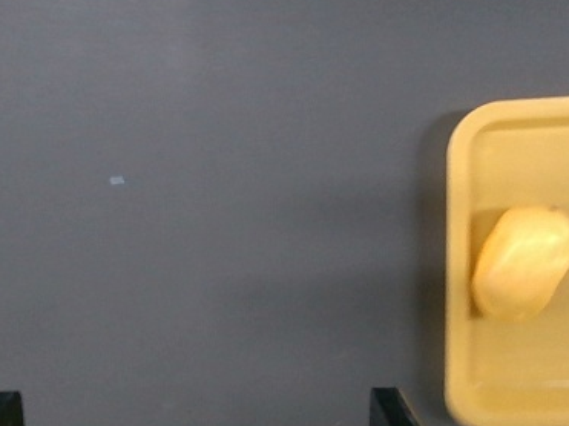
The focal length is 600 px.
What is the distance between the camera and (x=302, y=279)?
491mm

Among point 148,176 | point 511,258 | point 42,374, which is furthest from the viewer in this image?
point 42,374

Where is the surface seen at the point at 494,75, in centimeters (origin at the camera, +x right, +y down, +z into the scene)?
(15.7, -10.4, 45.9)

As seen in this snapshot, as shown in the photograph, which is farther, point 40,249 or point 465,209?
point 40,249

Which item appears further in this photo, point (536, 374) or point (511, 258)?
point (536, 374)

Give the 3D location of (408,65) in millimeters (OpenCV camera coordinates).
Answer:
(93, -112, 456)

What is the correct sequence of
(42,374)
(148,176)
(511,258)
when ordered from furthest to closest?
(42,374)
(148,176)
(511,258)

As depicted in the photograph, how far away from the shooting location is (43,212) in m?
0.476

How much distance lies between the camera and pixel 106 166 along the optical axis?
46.9cm

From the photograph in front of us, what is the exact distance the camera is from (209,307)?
0.496 metres

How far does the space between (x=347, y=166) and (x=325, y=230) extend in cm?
5.4

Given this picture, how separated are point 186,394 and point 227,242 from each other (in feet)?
0.466

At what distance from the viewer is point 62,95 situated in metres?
0.456

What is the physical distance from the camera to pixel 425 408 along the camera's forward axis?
51.8 cm

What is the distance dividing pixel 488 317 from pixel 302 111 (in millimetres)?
225

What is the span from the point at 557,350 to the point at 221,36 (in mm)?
370

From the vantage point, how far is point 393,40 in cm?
45.2

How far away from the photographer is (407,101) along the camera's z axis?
462 mm

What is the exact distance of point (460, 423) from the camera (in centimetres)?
52.1

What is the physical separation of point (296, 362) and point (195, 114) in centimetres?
22.4

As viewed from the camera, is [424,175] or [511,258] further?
[424,175]

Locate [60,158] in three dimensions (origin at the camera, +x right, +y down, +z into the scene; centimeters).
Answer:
(-18.1, -4.4, 46.7)

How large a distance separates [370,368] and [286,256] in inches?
4.76
